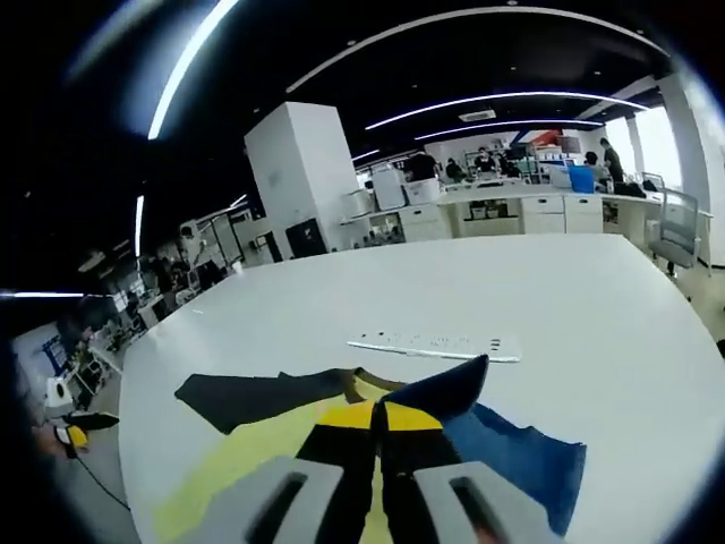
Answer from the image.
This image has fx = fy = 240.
* **lens-to-spot at pixel column 491, row 117 distance (cm):** 406.0
* **lens-to-blue sleeve @ column 511, row 448 distance (cm):** 16.8
* **lens-to-spot at pixel column 522, row 294 distance (cm):** 41.1
* **lens-to-flat white template @ column 436, row 343 distance (cm):** 36.3
* **lens-to-spot at pixel column 209, row 399 distance (cm):** 34.7
* **lens-to-spot at pixel column 450, row 292 distance (cm):** 49.8
